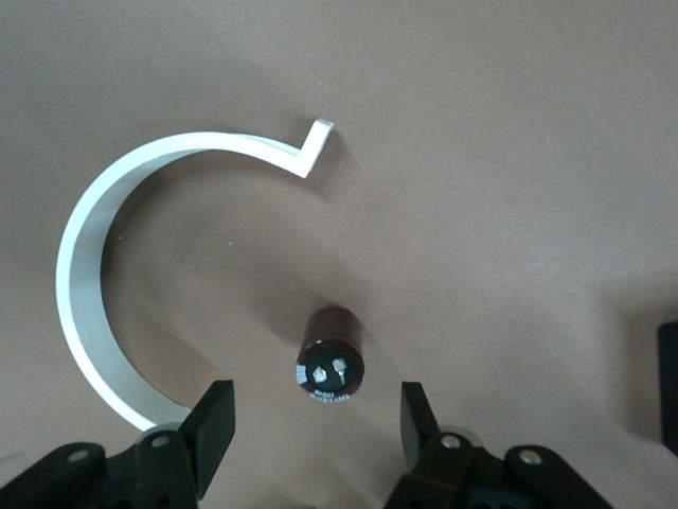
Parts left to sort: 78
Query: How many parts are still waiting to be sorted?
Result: 78 parts
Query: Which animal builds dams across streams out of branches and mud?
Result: The beaver
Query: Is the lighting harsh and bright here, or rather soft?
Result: Rather soft, with blurry shadows
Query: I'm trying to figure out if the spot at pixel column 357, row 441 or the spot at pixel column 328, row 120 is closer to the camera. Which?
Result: spot at pixel column 328, row 120
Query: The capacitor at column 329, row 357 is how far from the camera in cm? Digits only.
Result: 16.6
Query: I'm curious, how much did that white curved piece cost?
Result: I can't tell its price from a photo.
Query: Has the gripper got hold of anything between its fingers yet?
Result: No, nothing is held
